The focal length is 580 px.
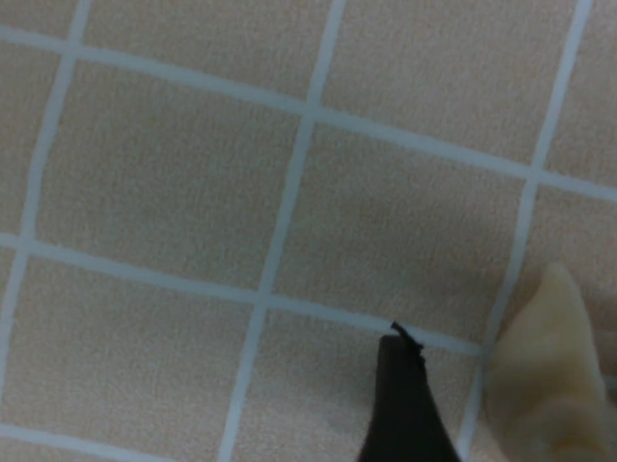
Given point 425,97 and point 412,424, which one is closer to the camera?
point 412,424

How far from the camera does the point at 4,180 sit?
115mm

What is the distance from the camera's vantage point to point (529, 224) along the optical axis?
12.0 cm

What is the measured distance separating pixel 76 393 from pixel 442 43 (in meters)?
0.10

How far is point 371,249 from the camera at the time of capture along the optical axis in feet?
0.39

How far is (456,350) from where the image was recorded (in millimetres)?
120

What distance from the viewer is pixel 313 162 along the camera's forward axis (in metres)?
0.12

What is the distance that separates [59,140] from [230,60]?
37 millimetres

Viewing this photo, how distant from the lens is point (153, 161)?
116 millimetres

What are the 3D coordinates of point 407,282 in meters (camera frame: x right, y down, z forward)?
(0.020, 0.011, 0.119)

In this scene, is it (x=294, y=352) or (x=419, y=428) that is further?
(x=294, y=352)

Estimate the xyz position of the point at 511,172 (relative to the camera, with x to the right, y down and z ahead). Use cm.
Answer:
(4.1, -1.2, 11.9)

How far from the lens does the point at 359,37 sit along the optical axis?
0.382ft

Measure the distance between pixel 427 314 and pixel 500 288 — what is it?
1.6cm

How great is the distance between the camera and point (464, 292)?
0.12 meters

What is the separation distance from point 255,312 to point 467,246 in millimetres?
46

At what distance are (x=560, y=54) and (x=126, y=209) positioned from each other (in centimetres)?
9.2

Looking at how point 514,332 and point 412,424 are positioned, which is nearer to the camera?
point 412,424

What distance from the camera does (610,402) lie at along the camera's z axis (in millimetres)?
119

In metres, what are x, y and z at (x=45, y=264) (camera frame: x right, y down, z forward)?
(-0.052, 0.007, 0.116)

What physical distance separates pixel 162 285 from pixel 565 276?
0.08 metres
